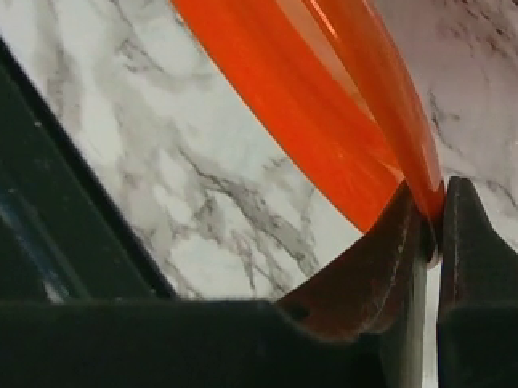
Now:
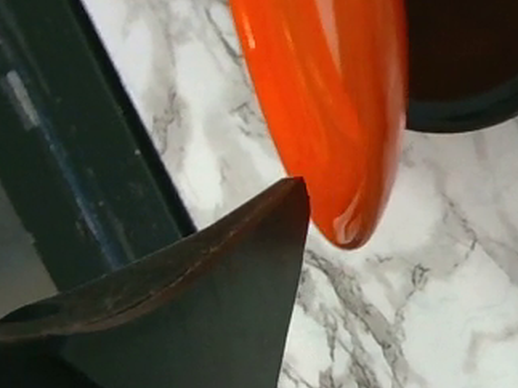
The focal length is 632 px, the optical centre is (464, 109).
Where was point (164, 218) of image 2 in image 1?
[74, 188]
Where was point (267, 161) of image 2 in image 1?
[155, 91]
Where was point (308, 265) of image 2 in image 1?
[212, 191]
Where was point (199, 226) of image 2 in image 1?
[108, 186]
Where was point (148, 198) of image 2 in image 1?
[54, 169]
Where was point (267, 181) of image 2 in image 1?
[159, 114]
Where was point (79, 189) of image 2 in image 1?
out of view
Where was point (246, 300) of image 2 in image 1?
on the gripper
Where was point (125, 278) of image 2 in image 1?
on the gripper
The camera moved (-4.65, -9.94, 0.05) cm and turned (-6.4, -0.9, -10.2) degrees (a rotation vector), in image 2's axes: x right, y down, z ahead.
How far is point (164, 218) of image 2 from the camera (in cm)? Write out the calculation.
Same point in image 1: (74, 188)
Lens distortion: too large to triangulate
Depth by eye ≈ 36.3 cm
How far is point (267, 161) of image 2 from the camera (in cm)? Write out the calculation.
Same point in image 1: (155, 91)
Lens distortion: small
With the camera's turn undone = (155, 91) rotated by (6.4, 0.9, 10.2) degrees = (177, -34)
Disparity in y = -34 - 161 = -195 px
Pixels from centre = -34 - 109 = -143 px
Depth = (focal length * move down - pixels from centre * move ahead) / disparity = (632 * (-9.94) - (-143) * 0.05) / (-195) = (-6282.08 - (-7.15)) / (-195) = -6274.93 / (-195) = 32.2 cm
